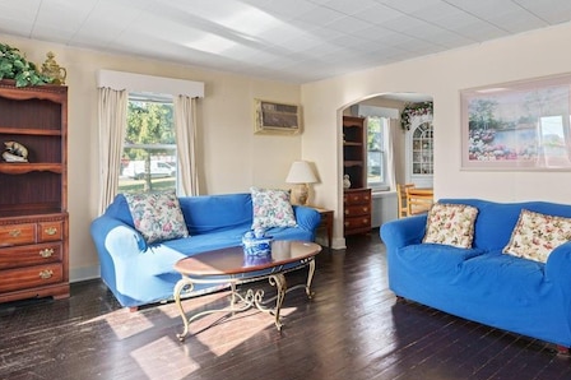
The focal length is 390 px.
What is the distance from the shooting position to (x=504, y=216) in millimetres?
3411

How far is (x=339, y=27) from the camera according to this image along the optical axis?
3.48 metres

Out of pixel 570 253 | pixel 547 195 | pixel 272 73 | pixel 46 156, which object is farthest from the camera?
pixel 272 73

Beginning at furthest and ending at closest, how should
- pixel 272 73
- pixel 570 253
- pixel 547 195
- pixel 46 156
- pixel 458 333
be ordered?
pixel 272 73 → pixel 46 156 → pixel 547 195 → pixel 458 333 → pixel 570 253

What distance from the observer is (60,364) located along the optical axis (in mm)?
2560

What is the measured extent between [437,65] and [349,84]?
1.34 meters

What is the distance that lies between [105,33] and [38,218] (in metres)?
1.83

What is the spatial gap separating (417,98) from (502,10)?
14.0 feet

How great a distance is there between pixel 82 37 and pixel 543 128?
14.7ft

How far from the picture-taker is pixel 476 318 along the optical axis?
2917 millimetres

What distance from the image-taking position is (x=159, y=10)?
317 centimetres

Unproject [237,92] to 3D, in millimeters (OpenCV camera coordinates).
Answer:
(-658, -1368, 5428)

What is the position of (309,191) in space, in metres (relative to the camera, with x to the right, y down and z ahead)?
(0.37, 0.02, 5.91)

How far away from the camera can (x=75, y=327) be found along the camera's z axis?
10.3ft

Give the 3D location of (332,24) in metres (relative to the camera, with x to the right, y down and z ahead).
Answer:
(0.42, -1.48, 3.42)

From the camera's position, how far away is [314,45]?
13.2ft

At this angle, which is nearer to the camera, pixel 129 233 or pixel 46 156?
pixel 129 233

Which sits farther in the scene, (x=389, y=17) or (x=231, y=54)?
(x=231, y=54)

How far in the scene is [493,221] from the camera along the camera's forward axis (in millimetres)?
3449

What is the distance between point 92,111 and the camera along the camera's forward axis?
14.3ft

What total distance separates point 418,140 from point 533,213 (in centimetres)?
459

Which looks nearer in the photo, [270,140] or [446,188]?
[446,188]

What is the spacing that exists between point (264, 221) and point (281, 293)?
1.64 metres
